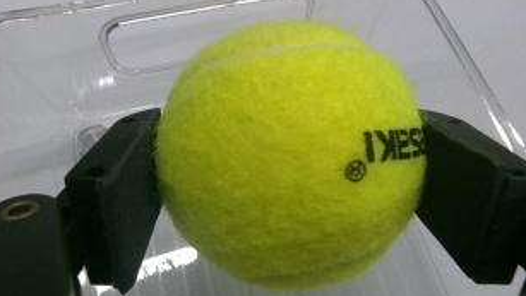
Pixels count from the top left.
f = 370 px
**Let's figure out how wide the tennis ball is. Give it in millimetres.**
Just about 66 millimeters.

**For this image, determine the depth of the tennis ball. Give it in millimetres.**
78 millimeters, roughly.

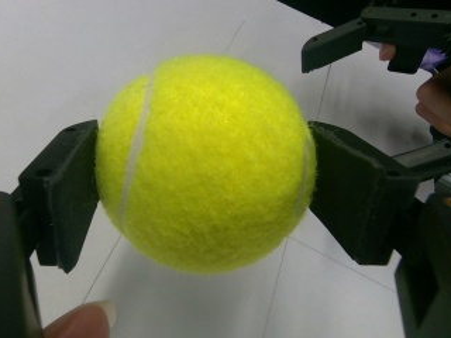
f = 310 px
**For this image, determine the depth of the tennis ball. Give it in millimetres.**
70 millimeters, roughly.

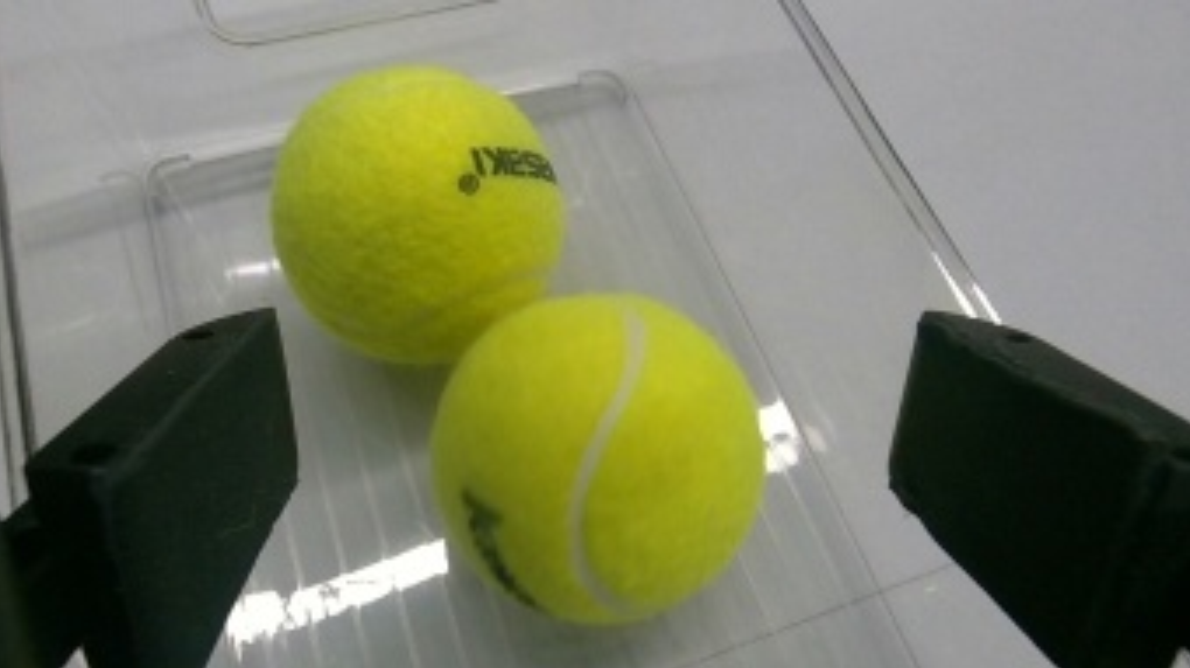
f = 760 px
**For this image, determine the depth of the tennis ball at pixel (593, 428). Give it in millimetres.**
129 millimeters, roughly.

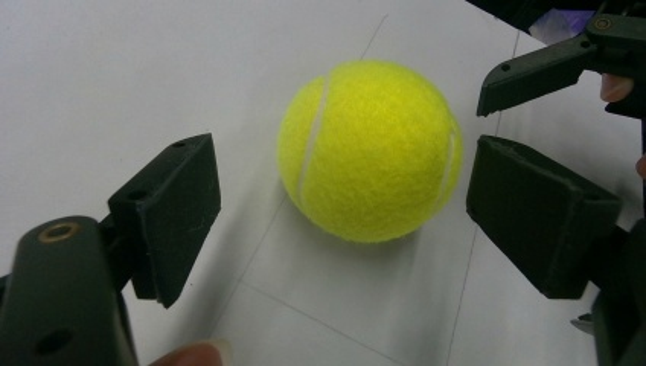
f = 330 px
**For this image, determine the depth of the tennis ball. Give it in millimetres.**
96 millimeters, roughly.

